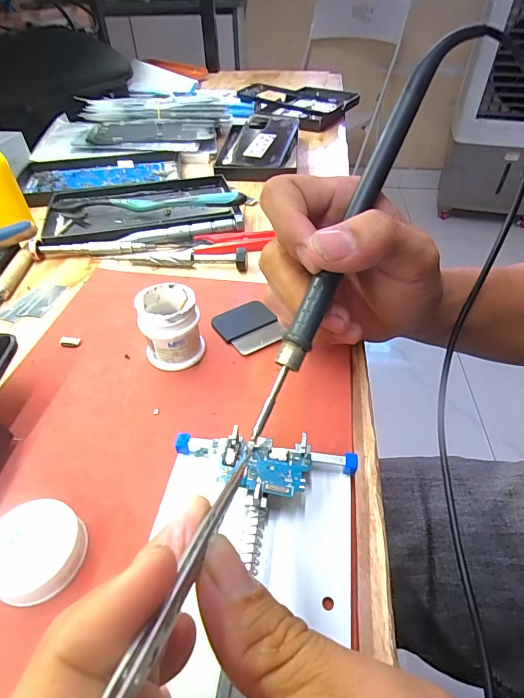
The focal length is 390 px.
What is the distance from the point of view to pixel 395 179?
1878 millimetres

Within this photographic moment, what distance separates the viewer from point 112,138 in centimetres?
46.2

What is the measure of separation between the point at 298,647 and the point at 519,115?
1823 millimetres

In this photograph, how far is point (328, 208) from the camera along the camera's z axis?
7.44 inches

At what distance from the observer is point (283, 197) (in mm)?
175

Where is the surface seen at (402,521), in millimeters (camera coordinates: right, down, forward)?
(105, 129, 290)

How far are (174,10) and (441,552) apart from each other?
1.698 metres

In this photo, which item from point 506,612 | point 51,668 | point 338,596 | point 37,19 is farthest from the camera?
point 37,19

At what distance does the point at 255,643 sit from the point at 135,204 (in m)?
0.359

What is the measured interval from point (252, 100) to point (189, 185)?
0.924 feet

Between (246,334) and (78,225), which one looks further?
(78,225)

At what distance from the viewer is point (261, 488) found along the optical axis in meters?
0.158

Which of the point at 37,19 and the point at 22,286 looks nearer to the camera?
the point at 22,286

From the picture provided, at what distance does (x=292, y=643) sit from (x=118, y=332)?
0.207 meters

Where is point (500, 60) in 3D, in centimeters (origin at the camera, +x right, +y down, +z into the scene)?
(77.8, -94.5, 126.9)

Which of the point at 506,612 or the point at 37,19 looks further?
the point at 37,19

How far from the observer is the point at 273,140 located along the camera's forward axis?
0.492 meters

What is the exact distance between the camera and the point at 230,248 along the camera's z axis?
0.332 metres

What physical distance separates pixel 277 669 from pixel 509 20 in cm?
173.0

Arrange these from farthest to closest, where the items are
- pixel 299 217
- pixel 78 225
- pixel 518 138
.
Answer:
pixel 518 138 > pixel 78 225 > pixel 299 217

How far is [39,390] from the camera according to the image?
0.217 m

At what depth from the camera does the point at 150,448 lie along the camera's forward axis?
190 mm

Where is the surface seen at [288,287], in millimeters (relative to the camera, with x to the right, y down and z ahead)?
(13, -30, 187)
